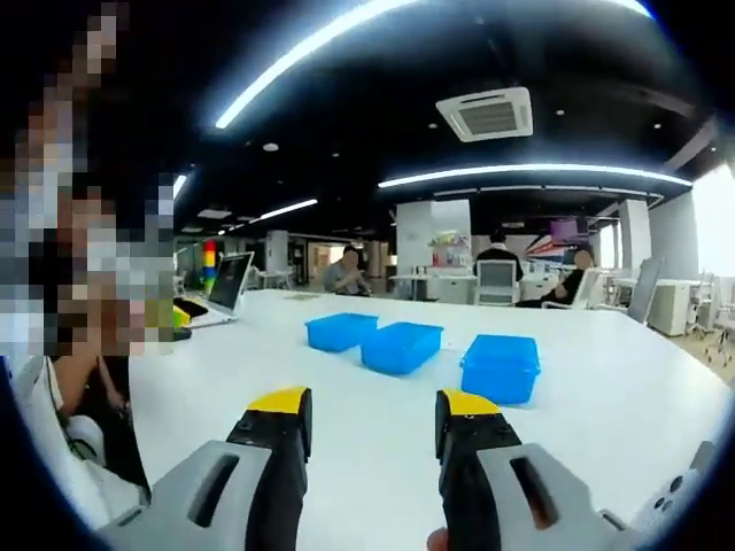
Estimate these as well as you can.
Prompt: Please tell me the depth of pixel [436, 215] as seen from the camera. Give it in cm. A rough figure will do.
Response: Somewhere near 418cm.

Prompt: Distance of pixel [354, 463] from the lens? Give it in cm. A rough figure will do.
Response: Somewhere near 19cm.

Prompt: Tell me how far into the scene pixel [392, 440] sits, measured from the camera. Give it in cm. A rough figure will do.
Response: 23cm or so.

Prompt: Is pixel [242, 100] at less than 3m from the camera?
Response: Yep.

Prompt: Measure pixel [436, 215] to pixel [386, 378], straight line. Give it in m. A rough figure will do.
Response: 4.16m

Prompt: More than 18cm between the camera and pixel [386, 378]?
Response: Yep.

